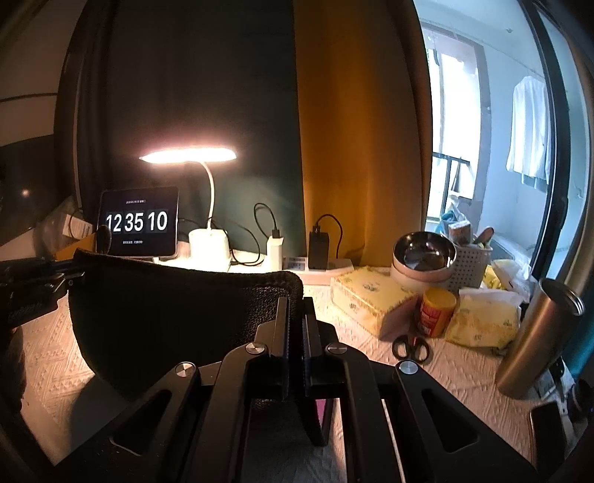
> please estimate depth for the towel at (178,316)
That's 0.145 meters.
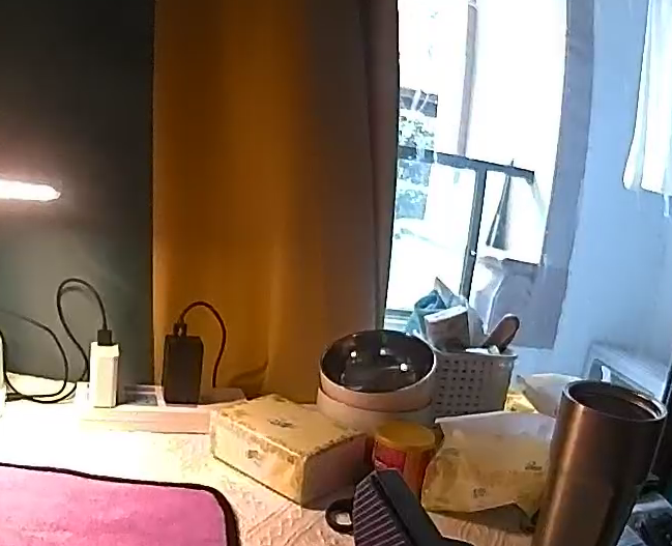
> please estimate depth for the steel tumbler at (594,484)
That's 0.433 meters.
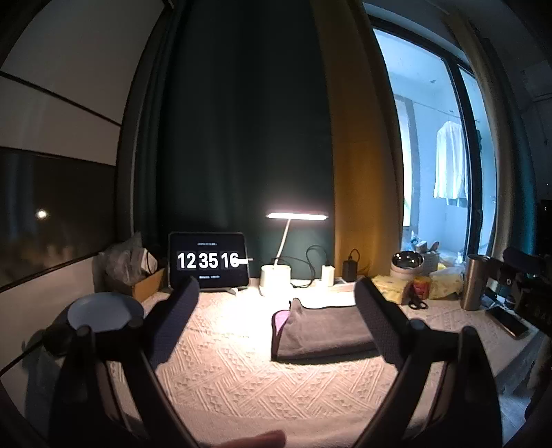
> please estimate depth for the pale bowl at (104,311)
That's 0.352 meters.
